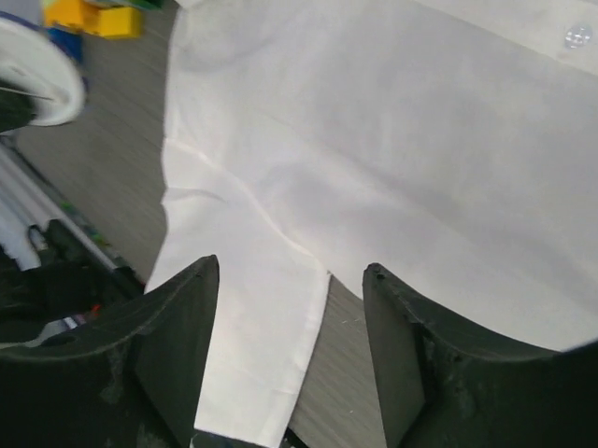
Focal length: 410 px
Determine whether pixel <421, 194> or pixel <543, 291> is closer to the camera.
pixel <543, 291>
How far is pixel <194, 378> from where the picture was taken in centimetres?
11.7 cm
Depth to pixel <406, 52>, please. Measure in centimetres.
26.4 cm
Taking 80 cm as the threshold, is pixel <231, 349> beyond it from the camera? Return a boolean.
false
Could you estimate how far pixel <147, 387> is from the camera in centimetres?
8.0 cm
